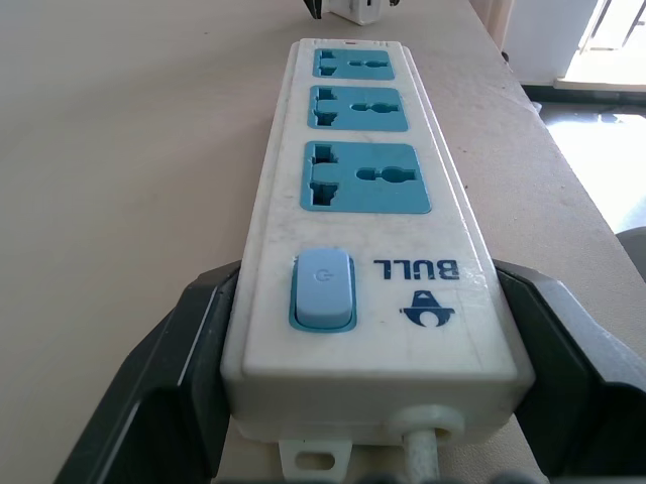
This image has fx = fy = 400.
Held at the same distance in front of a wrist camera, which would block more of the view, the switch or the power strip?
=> the power strip
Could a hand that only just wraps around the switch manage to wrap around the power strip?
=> no
